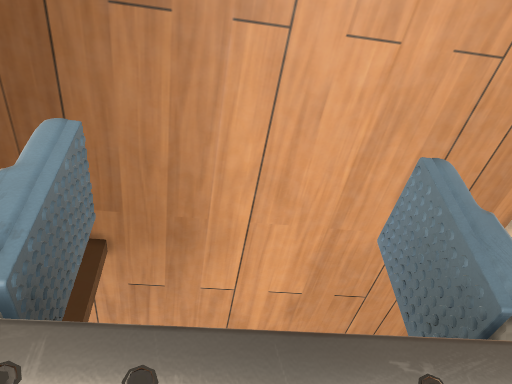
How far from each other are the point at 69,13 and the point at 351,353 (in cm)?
101.5

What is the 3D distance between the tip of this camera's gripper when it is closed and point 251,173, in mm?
1093

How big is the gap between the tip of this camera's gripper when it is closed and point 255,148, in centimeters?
103.9

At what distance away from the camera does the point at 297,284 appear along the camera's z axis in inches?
62.96

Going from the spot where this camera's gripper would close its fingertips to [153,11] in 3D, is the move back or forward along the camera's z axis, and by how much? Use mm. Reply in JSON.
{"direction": "forward", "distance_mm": 776}

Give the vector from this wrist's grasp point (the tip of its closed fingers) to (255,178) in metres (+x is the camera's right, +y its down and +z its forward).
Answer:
(0.000, -0.038, 1.105)

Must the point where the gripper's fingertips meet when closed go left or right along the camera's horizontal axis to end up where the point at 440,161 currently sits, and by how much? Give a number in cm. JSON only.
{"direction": "right", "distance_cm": 5.5}

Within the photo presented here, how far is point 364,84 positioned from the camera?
1.05m

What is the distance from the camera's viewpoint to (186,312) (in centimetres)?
169.5

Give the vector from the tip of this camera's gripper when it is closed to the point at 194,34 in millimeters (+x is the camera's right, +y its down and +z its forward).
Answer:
(-135, -348, 813)

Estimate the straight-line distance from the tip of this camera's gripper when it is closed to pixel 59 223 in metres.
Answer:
0.06

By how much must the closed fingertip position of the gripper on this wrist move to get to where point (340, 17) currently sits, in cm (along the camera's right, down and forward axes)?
(18.7, -38.1, 80.2)

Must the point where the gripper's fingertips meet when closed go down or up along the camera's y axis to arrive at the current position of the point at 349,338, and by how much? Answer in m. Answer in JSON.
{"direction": "down", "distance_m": 0.025}

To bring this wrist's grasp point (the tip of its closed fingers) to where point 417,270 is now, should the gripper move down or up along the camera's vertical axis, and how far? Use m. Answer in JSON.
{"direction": "down", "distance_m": 0.023}

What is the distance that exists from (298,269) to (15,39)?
1097mm

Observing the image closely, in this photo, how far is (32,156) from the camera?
98mm

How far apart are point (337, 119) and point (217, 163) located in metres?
0.35

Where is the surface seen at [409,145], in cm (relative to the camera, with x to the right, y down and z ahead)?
(42.5, -12.9, 117.9)

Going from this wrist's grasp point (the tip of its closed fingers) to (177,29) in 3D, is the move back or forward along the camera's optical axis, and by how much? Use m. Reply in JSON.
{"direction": "forward", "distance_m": 0.804}

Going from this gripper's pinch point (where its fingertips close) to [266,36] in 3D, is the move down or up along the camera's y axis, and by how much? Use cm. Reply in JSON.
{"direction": "up", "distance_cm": 34.7}
